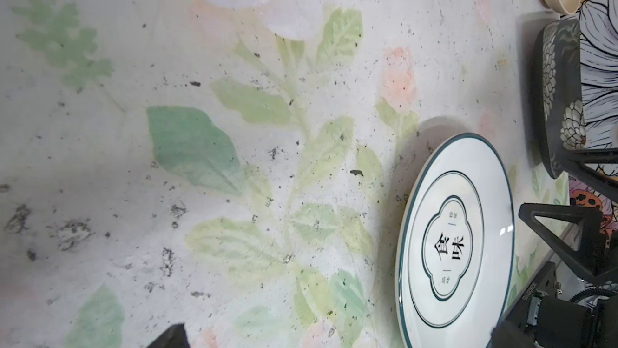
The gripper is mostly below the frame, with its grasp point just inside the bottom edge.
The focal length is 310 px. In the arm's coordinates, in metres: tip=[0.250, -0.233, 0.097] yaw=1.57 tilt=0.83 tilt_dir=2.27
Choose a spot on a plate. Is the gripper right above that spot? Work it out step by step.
Plate: at (457, 230)
Spot straight below the gripper: (229, 275)
Offset right in the image ≈ 0.221 m
Offset up in the image ≈ -0.002 m
Image right, in the arm's axes = (cos(yaw), sin(yaw)) = (cos(1.57), sin(1.57)) = (0.001, 1.000)
Image up, in the arm's axes = (-sin(yaw), cos(yaw)) = (-1.000, 0.001)
Move = offset right × image right + offset up × image up = 0.221 × (0.001, 1.000) + (-0.002) × (-1.000, 0.001) = (0.002, 0.221) m
Target = tip + move = (0.250, -0.233) + (0.002, 0.221) = (0.252, -0.012) m
Distance to move = √(0.002² + 0.221²) = 0.221 m
Lined up (within 0.02 m)? 0.221 ≥ 0.02, so no
